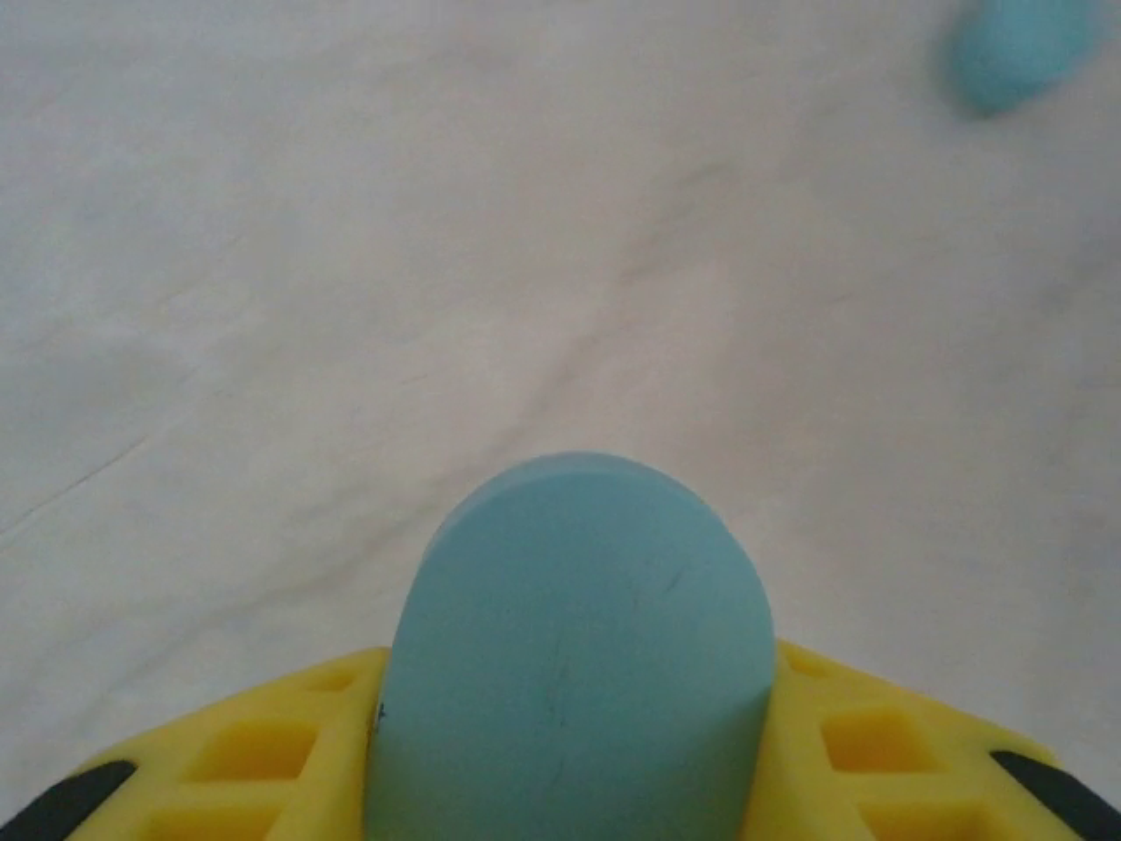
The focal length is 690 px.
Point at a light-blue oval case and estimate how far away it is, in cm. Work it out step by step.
Pixel: (582, 670)
Endpoints: (393, 647), (775, 647)
Apparent size = 775 - 393 = 382 px
True size ≈ 4.0 cm
Distance from the camera = focal length * true size / apparent size = 690 * 4.0 / 382 = 7.2 cm
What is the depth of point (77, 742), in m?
0.153
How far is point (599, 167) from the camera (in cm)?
21.1
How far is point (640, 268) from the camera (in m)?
0.209
